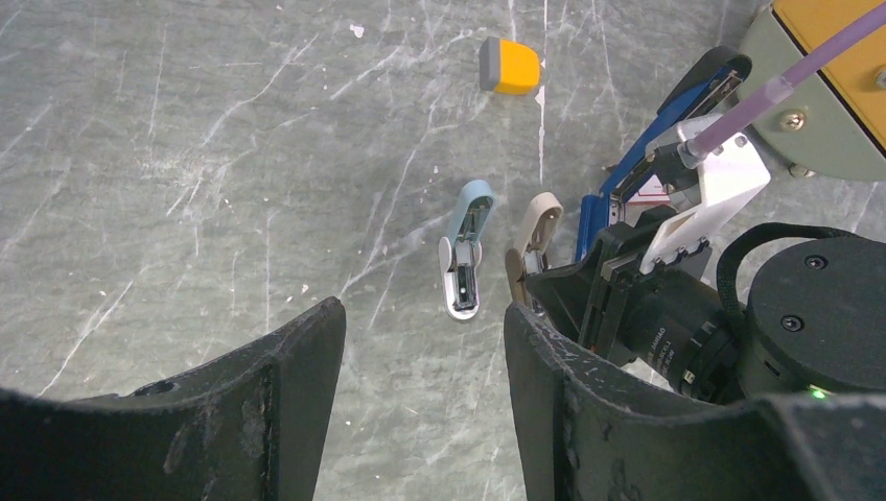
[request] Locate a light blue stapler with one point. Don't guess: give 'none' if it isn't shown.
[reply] column 465, row 251
